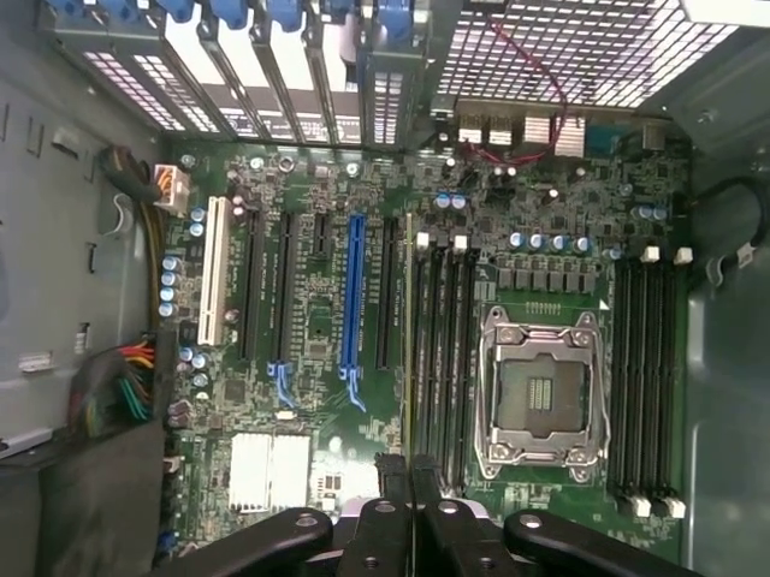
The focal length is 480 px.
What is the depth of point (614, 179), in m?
0.295
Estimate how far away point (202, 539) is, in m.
0.278
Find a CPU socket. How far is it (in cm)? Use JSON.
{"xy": [538, 399], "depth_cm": 28.4}
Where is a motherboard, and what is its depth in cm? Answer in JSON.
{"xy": [461, 309], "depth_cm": 28.6}
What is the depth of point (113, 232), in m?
0.241
